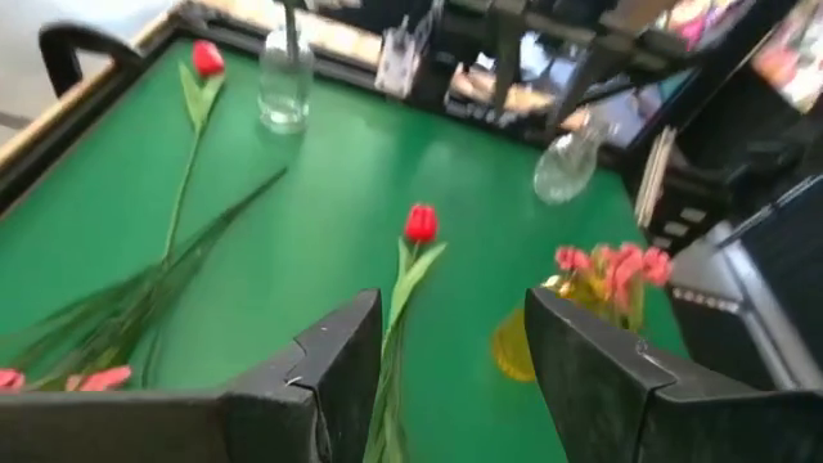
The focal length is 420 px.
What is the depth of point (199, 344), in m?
0.340
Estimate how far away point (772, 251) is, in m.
2.059
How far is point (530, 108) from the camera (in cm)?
65.0
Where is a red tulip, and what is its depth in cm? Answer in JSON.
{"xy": [421, 223], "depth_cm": 46.1}
